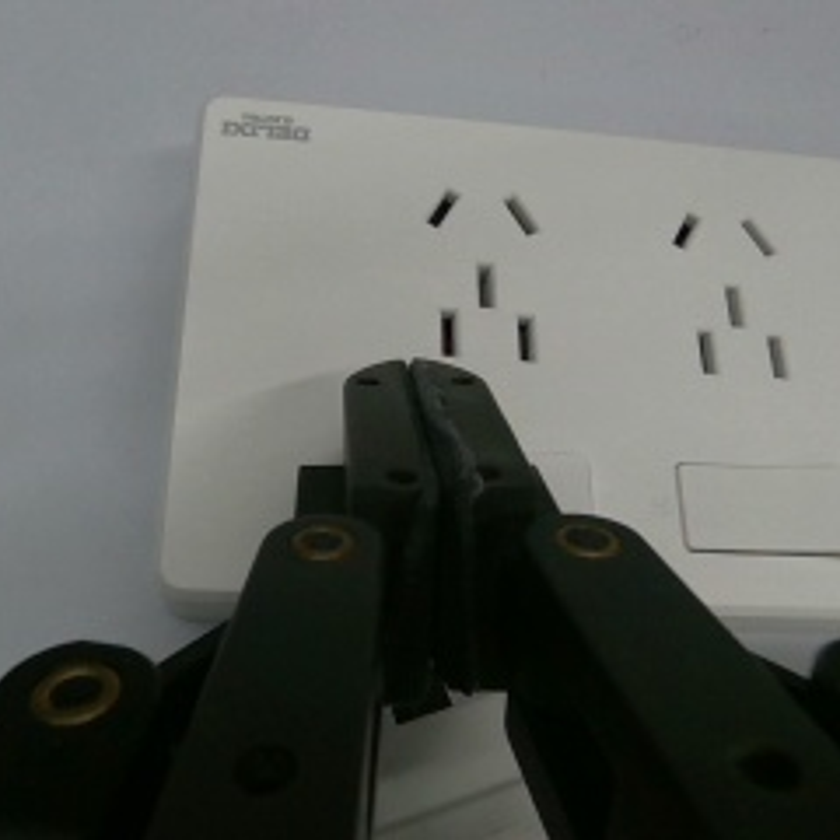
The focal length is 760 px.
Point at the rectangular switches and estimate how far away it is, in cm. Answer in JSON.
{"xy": [768, 509], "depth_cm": 11.8}
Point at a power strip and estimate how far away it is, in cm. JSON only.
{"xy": [670, 369], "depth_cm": 12.4}
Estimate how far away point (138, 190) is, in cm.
15.2
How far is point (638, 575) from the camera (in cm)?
6.9
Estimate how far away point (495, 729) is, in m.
0.084
